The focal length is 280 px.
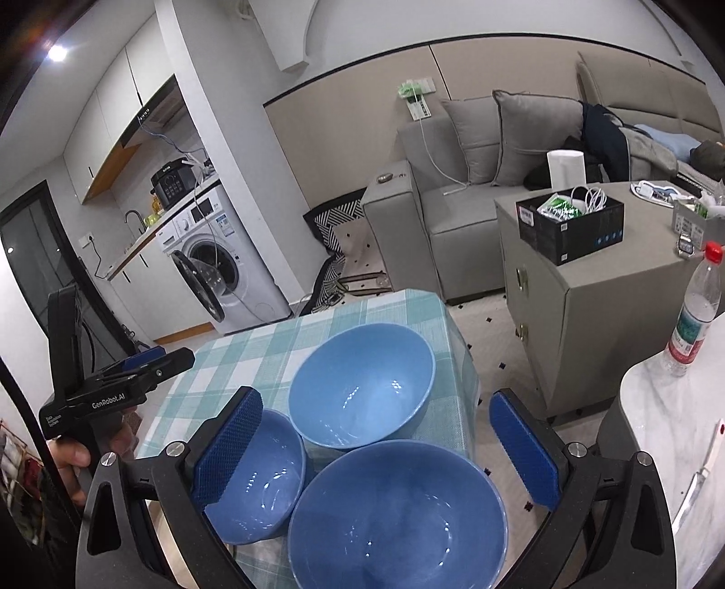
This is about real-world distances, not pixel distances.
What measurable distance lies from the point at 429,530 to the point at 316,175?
1.785 m

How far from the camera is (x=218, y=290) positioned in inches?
53.50

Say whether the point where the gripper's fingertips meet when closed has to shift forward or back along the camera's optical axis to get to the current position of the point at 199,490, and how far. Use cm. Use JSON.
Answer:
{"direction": "back", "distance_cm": 7.3}

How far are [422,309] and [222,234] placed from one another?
1.204 metres

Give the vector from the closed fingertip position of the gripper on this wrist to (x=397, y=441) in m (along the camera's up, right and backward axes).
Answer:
(-0.069, 0.017, -0.084)

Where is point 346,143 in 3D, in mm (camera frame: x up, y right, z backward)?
(1002, -174, -1408)

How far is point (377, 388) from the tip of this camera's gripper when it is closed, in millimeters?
229

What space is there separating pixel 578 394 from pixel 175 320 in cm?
253.1

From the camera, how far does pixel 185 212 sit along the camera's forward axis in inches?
45.15

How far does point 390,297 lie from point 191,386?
52.1 cm

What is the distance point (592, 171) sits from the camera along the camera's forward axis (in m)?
0.694

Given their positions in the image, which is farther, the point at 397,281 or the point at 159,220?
the point at 159,220

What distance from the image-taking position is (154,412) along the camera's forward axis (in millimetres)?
1328

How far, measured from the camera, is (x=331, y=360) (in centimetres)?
35.2

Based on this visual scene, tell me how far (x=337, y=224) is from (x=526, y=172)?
119.2 centimetres

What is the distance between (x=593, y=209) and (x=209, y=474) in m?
0.555

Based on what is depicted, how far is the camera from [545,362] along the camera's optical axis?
0.512m

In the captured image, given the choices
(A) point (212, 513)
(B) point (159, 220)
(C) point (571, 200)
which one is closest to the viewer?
(A) point (212, 513)

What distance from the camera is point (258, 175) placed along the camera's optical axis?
1193 mm

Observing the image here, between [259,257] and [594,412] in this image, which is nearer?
[594,412]

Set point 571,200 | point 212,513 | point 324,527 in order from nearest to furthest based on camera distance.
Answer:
point 324,527 → point 212,513 → point 571,200

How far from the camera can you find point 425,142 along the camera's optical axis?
123.6cm

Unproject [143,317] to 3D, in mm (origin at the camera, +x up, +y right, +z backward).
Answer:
(-35, -2156, -1904)

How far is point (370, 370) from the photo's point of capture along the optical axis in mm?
357

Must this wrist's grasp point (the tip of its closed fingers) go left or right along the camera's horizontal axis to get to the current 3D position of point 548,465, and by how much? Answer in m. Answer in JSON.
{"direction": "right", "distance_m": 0.050}

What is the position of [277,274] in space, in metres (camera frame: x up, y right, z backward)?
(0.209, -0.522, -1.409)
